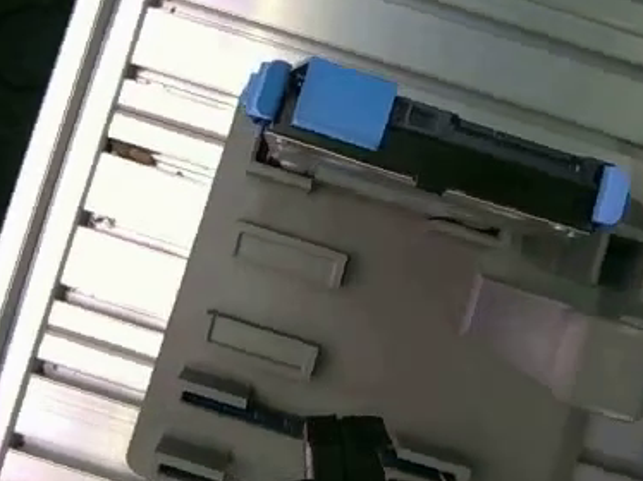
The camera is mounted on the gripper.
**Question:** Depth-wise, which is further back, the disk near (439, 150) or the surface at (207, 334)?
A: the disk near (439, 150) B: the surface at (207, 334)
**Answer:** B

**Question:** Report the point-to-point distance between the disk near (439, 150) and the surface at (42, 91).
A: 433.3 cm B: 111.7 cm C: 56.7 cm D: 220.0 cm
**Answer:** B

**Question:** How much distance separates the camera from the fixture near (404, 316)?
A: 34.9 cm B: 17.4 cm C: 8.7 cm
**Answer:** A

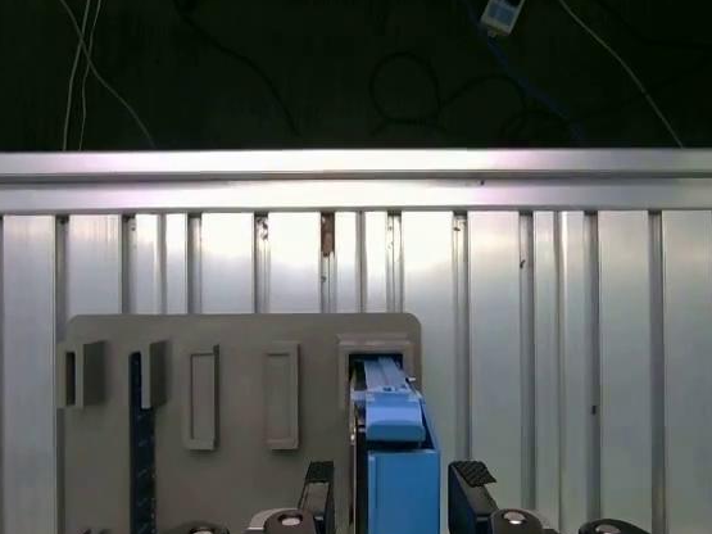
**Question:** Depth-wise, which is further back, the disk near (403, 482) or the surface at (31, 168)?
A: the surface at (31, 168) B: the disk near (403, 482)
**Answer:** A

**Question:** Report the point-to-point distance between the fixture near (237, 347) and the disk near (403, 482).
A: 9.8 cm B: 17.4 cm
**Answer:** B

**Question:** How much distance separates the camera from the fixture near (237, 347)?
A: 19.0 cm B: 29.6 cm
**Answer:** B

